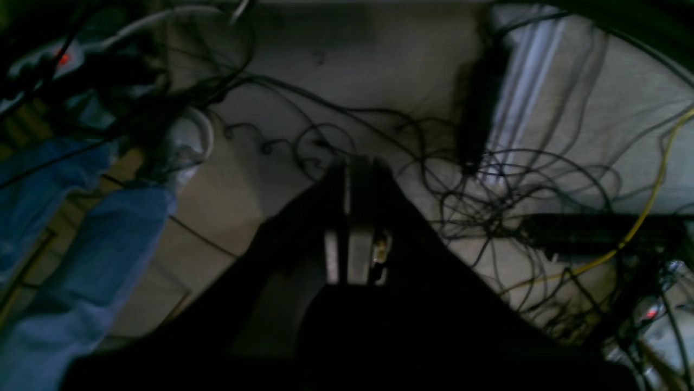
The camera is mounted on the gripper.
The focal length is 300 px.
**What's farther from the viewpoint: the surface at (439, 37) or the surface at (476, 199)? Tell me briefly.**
The surface at (476, 199) lies farther out.

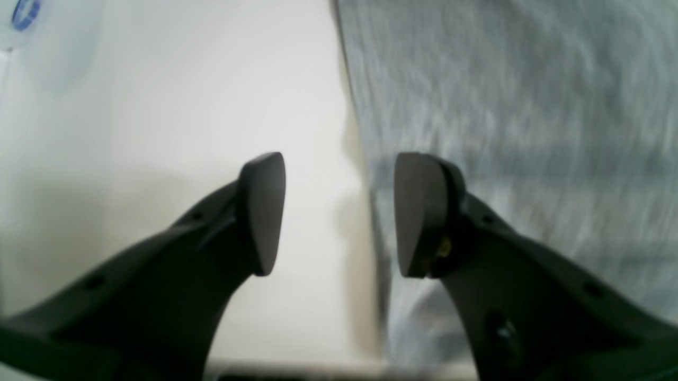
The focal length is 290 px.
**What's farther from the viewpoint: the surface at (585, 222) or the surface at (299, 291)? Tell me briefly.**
The surface at (299, 291) lies farther out.

